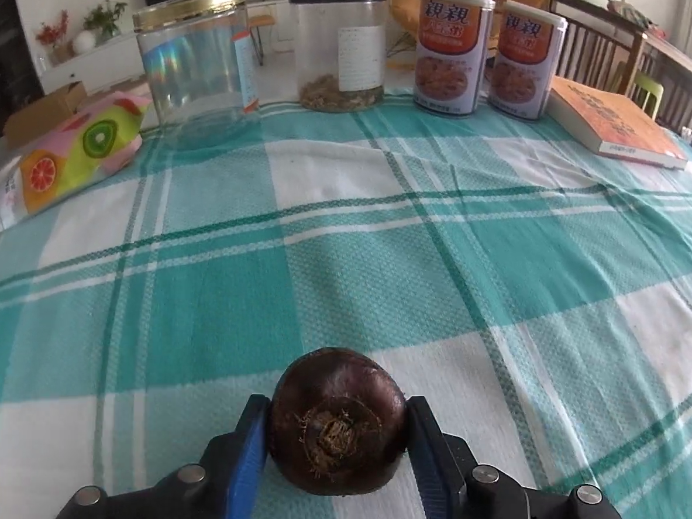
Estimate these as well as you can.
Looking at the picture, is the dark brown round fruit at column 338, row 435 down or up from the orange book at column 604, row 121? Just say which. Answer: down
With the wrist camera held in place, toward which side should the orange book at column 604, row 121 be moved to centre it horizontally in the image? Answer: left
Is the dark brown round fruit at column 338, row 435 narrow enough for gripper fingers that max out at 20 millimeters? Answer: No.
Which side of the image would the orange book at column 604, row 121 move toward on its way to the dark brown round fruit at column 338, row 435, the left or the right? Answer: left
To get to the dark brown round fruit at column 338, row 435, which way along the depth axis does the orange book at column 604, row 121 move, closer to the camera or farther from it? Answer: closer
